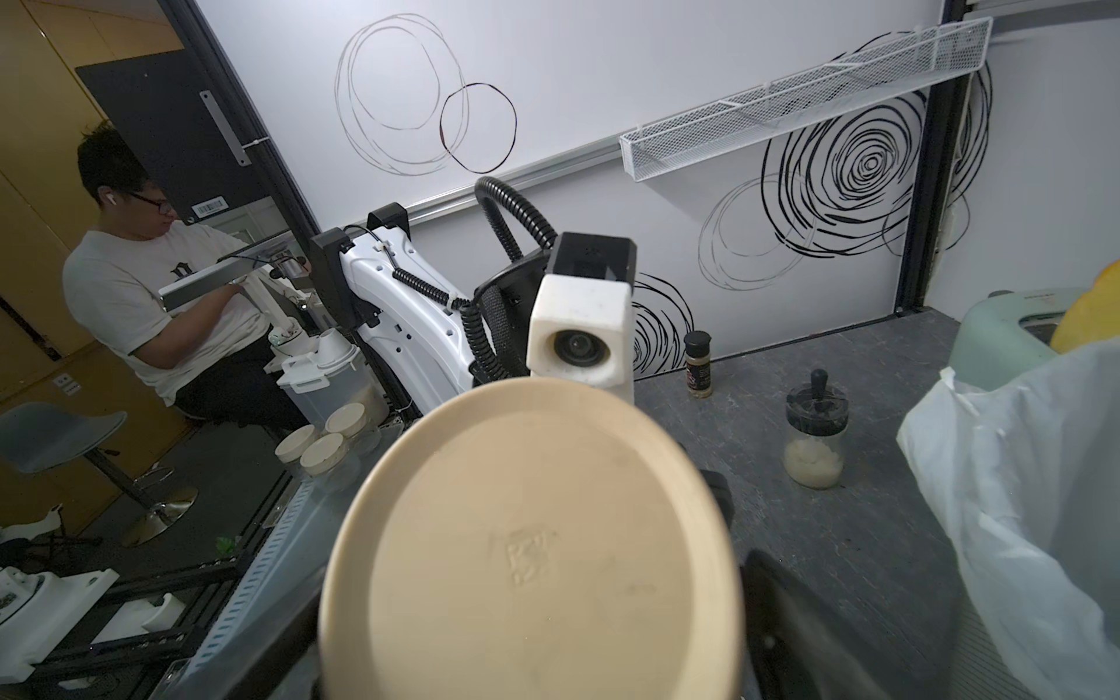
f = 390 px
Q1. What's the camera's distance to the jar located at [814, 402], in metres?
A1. Approx. 0.453 m

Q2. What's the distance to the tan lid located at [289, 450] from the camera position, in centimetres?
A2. Approx. 75.6 cm

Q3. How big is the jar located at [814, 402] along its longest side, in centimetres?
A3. Approx. 14.9 cm

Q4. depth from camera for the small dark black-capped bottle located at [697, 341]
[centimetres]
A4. Approx. 62.7 cm

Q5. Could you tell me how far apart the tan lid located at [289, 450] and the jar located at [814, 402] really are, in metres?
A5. Approx. 0.873 m

